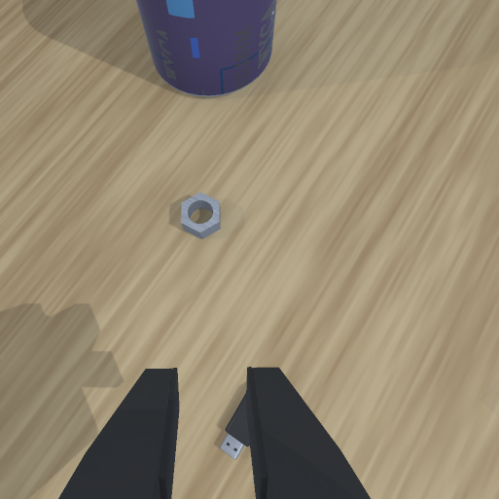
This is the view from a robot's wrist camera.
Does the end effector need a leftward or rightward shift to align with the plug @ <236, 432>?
right
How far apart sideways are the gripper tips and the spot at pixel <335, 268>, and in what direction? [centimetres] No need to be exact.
right 6
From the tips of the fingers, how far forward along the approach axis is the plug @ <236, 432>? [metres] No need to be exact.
0.05
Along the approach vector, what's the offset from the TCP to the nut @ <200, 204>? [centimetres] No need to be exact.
13
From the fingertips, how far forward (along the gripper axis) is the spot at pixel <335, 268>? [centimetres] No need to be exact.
10
